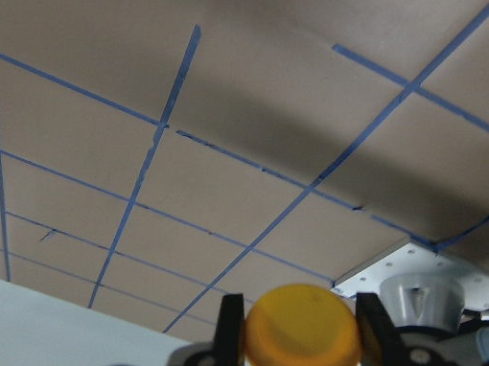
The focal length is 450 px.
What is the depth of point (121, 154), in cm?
69.6
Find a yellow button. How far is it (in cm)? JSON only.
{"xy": [301, 331], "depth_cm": 13.3}
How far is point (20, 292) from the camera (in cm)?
157.6
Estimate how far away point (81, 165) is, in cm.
74.2
